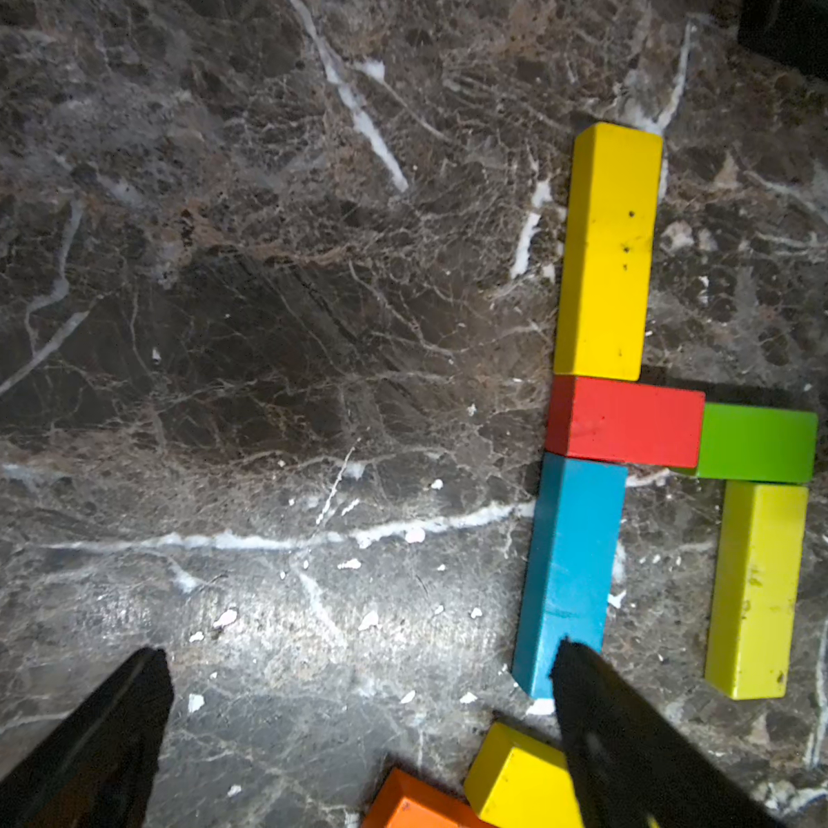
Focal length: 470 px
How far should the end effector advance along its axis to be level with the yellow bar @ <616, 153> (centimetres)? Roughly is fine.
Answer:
~14 cm.
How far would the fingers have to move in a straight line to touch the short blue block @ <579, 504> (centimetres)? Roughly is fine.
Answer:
~12 cm.
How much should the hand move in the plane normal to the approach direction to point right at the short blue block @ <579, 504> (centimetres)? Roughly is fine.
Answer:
Right: 9 cm, down: 3 cm.
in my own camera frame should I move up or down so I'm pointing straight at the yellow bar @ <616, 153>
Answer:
Up.
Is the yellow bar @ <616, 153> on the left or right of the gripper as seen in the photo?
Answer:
Right.
